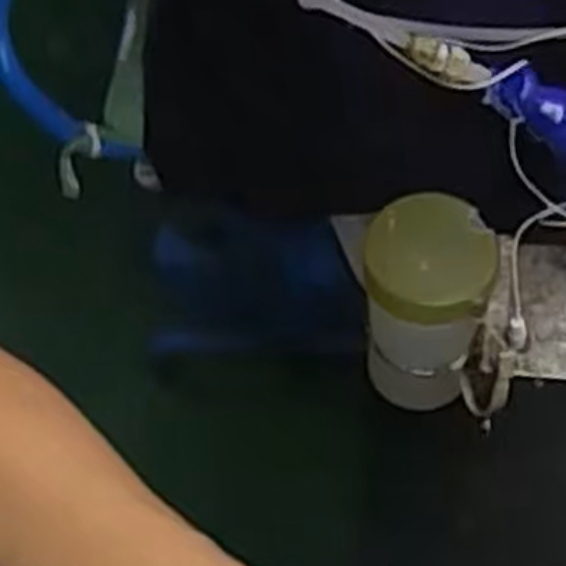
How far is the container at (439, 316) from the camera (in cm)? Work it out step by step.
Endpoints: (423, 193), (434, 411)
True size: about 12.7 cm
Size in pixels = sqrt((434 - 423)^2 + (411 - 193)^2) = 218 px
Focal length: about 1080 px
Depth = focal length * true size / size in pixels = 1080 * 12.7 / 218 = 62.9 cm
